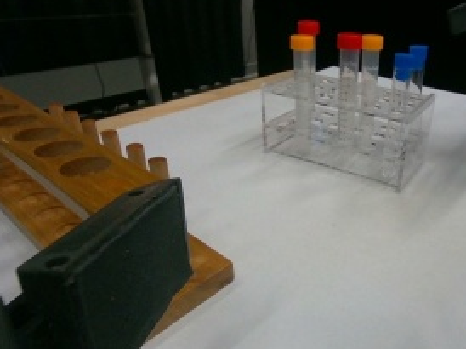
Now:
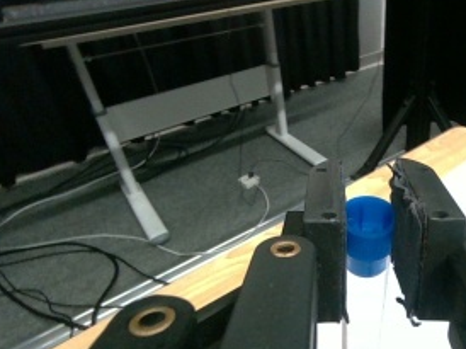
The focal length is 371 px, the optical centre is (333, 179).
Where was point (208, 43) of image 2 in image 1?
[73, 33]
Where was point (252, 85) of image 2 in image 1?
[124, 78]
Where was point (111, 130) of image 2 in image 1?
out of view
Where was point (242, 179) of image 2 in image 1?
hidden
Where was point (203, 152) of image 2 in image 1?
hidden
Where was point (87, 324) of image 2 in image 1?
out of view
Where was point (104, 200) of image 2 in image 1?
out of view
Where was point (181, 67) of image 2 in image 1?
[39, 56]
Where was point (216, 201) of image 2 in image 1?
hidden
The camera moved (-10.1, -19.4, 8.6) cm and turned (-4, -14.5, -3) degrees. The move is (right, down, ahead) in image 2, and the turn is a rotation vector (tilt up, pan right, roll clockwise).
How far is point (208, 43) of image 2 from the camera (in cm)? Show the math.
Same point in image 1: (73, 33)
Lens distortion: small
Corrected for the turn = (73, 33) rotated by (4, 14.5, 3) degrees = (196, 13)
Parallax in y = 13 - 43 = -30 px
Pixels from centre = 13 - 179 = -166 px
Depth = (focal length * move down - pixels from centre * move ahead) / parallax = (371 * (-19.4) - (-166) * 8.6) / (-30) = (-7197.4 - (-1427.6)) / (-30) = -5769.8 / (-30) = 192.3 cm
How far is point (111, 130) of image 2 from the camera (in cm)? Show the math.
Same point in image 1: out of view, so can't triangulate
Depth: about 140.4 cm
